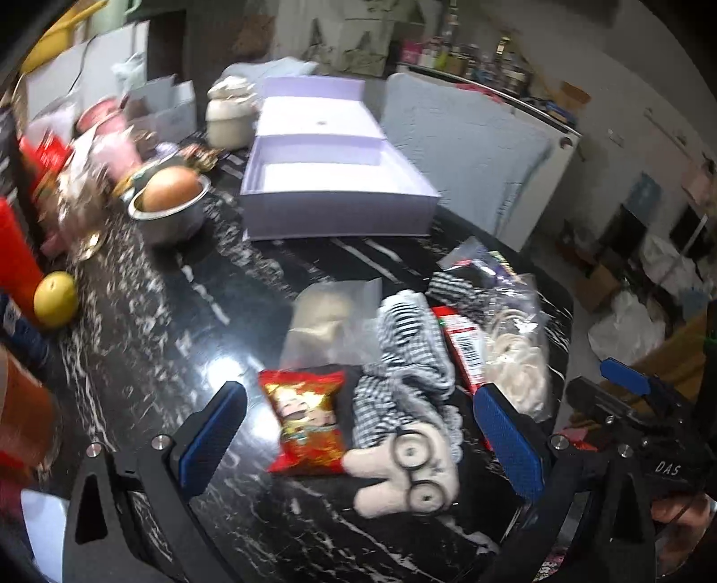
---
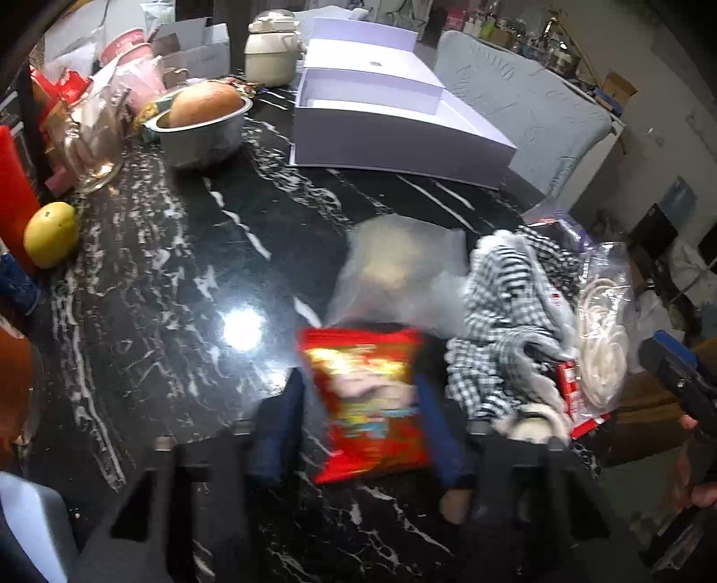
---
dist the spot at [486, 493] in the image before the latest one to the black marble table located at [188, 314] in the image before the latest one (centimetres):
28
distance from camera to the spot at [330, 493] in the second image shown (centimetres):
10
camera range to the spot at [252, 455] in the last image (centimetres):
7
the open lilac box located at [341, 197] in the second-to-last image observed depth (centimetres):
27
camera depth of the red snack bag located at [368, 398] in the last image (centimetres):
10
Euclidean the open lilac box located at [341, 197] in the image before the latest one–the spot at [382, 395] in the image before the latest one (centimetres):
20
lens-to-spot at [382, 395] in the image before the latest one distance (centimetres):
16
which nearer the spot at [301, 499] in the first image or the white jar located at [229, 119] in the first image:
spot at [301, 499] in the first image
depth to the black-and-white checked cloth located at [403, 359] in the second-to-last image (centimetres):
16
